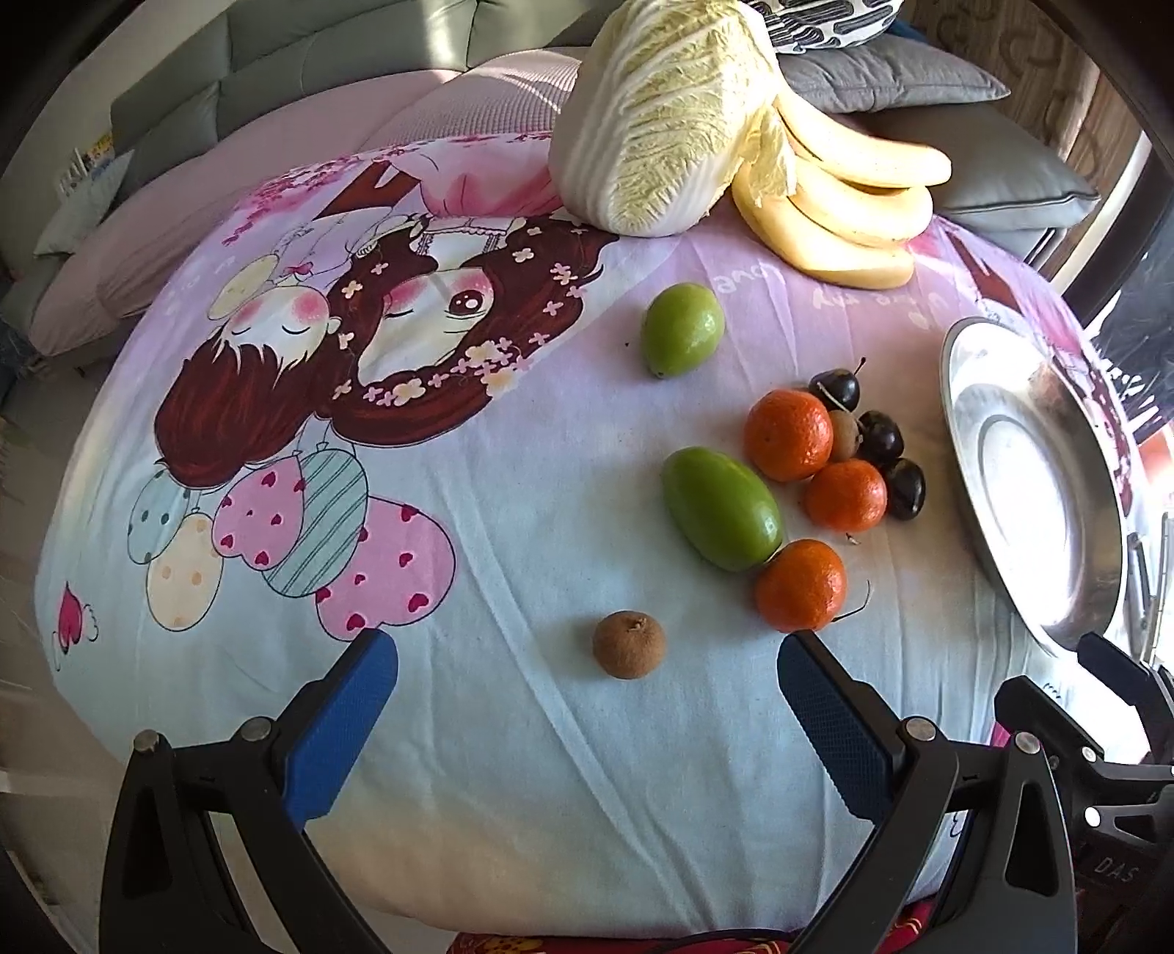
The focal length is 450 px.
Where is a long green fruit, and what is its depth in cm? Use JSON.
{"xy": [721, 508], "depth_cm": 16.0}
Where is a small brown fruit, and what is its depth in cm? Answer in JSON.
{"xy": [629, 644], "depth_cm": 14.8}
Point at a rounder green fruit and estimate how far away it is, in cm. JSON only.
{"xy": [681, 329], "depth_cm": 19.3}
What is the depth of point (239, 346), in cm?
21.3
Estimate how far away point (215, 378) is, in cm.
20.8
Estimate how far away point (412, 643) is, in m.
0.16
